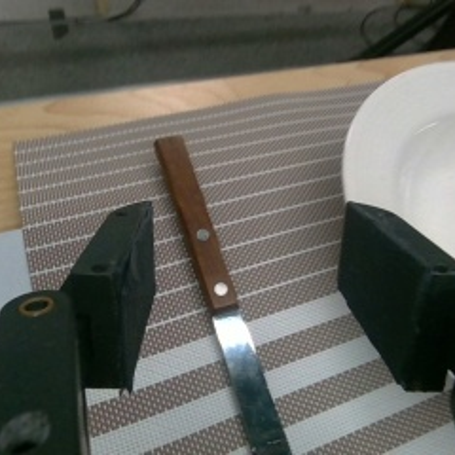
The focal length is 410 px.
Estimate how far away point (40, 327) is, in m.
0.063
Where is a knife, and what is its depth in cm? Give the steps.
Pixel: (254, 410)
Edge pixels: (207, 301), (236, 292)
Span in pixels = √((236 - 207)² + (301 - 292)²) = 30 px
Real span ≈ 1.3 cm
Depth = focal length · real span / span in pixels = 410 · 1.3 / 30 = 17.8 cm
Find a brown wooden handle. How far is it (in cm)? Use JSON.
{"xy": [200, 232], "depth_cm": 19.5}
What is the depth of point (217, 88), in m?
0.288
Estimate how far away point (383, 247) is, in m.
0.087
